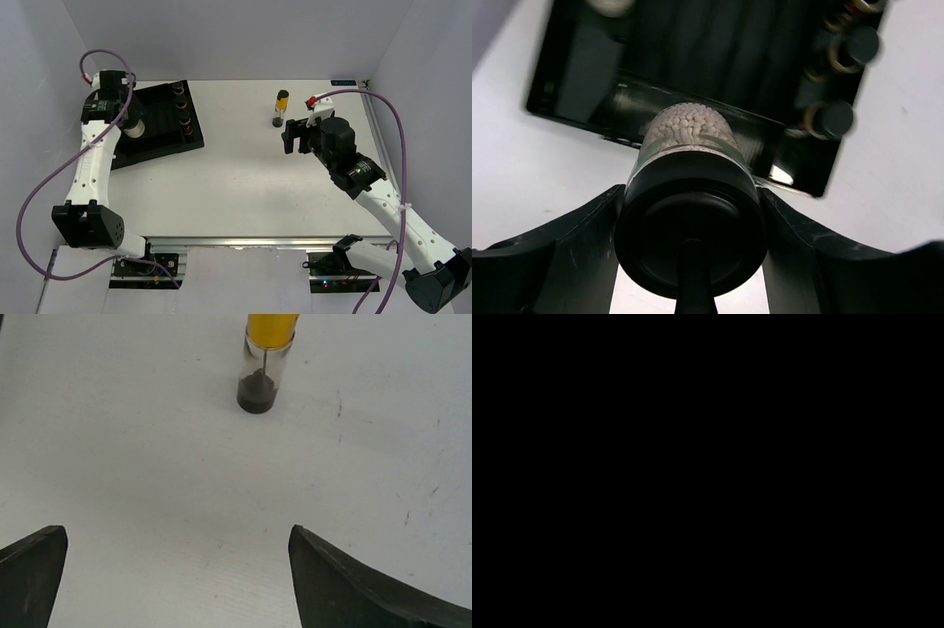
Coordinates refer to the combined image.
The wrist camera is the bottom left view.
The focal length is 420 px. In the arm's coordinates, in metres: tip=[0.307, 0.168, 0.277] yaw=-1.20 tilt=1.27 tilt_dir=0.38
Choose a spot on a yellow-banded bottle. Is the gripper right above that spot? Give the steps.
Yellow-banded bottle: at (272, 334)
Spot straight below the gripper: (199, 611)
Gap right in the image ~ 0.062 m
Gap up in the image ~ 0.202 m
Image right, in the arm's axes = (cos(yaw), sin(yaw)) = (cos(-1.20), sin(-1.20)) = (0.362, -0.932)
Image up, in the arm's axes = (-sin(yaw), cos(yaw)) = (0.932, 0.362)
Move = gap right * image right + gap up * image up = 0.062 * (0.362, -0.932) + 0.202 * (0.932, 0.362) = (0.211, 0.015) m
Target = tip + move = (0.307, 0.168) + (0.211, 0.015) = (0.518, 0.183) m
Length of the move = sqrt(0.211**2 + 0.015**2) = 0.212 m
Lined up (within 0.02 m)? 0.212 >= 0.02, so no
